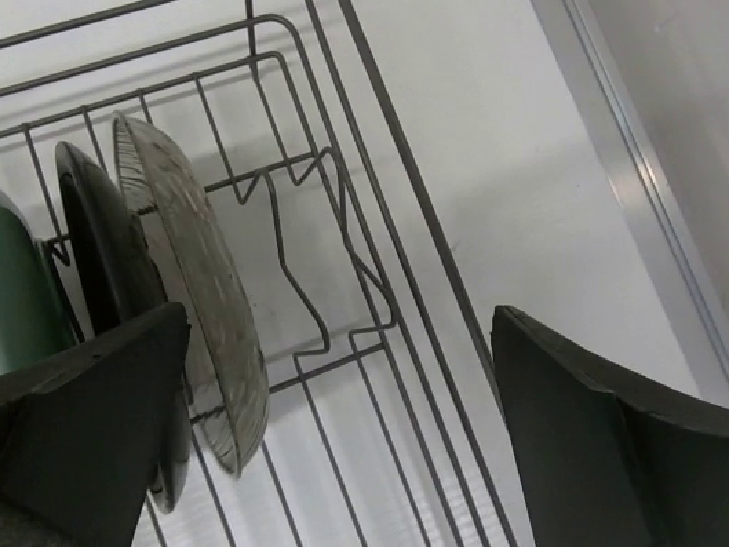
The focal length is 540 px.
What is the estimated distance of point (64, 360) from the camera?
100 mm

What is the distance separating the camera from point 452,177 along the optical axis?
12.59 inches

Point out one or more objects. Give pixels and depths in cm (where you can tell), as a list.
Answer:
- black plate (99,245): 16.3 cm
- blue-green plate (0,285): 15.9 cm
- whitish dotted plate (197,301)

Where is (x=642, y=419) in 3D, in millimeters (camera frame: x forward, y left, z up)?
(75, -38, -20)

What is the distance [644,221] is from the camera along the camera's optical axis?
1.142ft

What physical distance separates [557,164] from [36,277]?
0.926 ft

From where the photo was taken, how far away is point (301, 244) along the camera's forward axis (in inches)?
11.94

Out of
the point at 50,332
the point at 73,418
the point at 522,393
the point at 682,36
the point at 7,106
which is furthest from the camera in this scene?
the point at 682,36

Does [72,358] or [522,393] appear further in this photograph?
[522,393]

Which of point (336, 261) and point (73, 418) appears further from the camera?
point (336, 261)

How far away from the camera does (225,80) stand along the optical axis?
12.00 inches

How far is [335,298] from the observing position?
30.4 centimetres

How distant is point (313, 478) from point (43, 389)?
0.230 m

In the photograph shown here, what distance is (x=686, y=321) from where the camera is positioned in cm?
34.5

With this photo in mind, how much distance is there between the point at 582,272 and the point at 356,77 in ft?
0.585

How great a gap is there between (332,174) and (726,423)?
0.845ft

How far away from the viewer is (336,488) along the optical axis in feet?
0.974

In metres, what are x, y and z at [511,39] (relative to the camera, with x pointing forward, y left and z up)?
(0.332, -0.092, 0.147)
